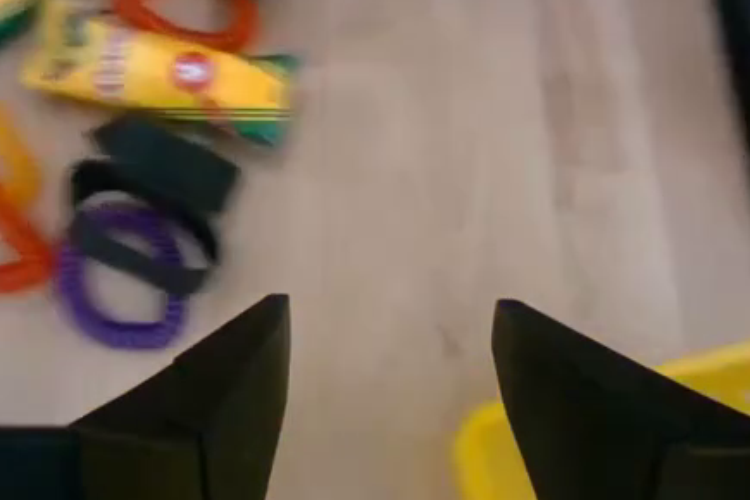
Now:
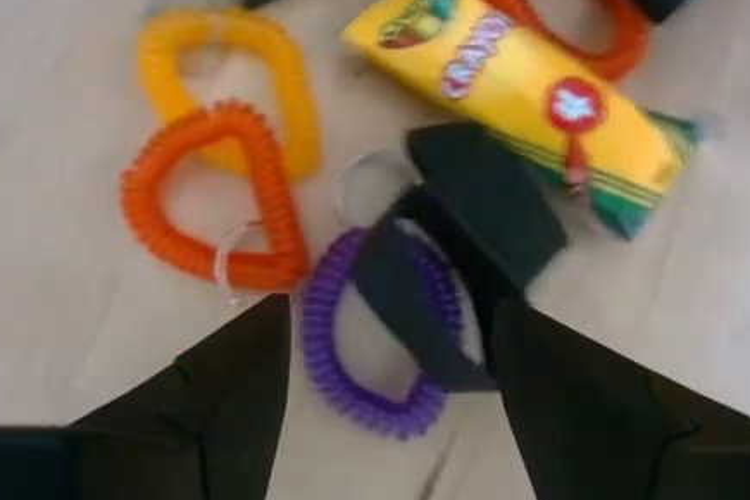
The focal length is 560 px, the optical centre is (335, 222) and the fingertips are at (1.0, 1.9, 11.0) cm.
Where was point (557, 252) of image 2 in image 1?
[235, 174]
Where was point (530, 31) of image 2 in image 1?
[152, 33]
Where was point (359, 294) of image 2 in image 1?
[99, 262]
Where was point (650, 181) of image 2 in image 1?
[268, 103]
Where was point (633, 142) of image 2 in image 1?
[242, 81]
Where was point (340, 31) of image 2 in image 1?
[20, 80]
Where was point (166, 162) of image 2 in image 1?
out of view
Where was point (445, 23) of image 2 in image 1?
[83, 48]
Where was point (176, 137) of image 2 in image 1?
out of view
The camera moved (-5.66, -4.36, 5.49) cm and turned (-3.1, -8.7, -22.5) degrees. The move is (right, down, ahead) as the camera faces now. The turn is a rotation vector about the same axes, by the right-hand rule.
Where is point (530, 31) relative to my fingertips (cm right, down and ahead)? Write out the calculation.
Same point in image 1: (152, 33)
Lens distortion: small
Corrected for the turn = (152, 33) rotated by (3.1, 8.7, 22.5) degrees = (328, -35)
Parallax in x = 328 - 530 = -202 px
Pixels from centre = 328 - 335 = -7 px
Depth = (focal length * move right - pixels from centre * move ahead) / parallax = (560 * (-5.66) - (-7) * 5.49) / (-202) = (-3169.6 - (-38.43)) / (-202) = -3131.17 / (-202) = 15.5 cm
Right of the camera = (x - centre x) * depth / focal length = (530 - 335) * 15.5 / 560 = 5.4 cm
Down from the camera = (y - centre y) * depth / focal length = (31 - 222) * 15.5 / 560 = -5.3 cm
From the fingertips = (right, down, depth) - fingertips = (5.4, -5.3, 15.5) - (1.0, 1.9, 11.0) = (4.4, -7.2, 4.5) cm
Between the fingers? no
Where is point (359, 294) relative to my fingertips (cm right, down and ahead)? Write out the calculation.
Same point in image 1: (99, 262)
Lens distortion: small
Corrected for the turn = (99, 262) rotated by (3.1, 8.7, 22.5) degrees = (200, 158)
Parallax in x = 200 - 359 = -159 px
Pixels from centre = 200 - 335 = -135 px
Depth = (focal length * move right - pixels from centre * move ahead) / parallax = (560 * (-5.66) - (-135) * 5.49) / (-159) = (-3169.6 - (-741.15)) / (-159) = -2428.45 / (-159) = 15.3 cm
Right of the camera = (x - centre x) * depth / focal length = (359 - 335) * 15.3 / 560 = 0.7 cm
Down from the camera = (y - centre y) * depth / focal length = (294 - 222) * 15.3 / 560 = 2.0 cm
From the fingertips = (right, down, depth) - fingertips = (0.7, 2.0, 15.3) - (1.0, 1.9, 11.0) = (-0.3, 0.1, 4.3) cm
Between the fingers? no
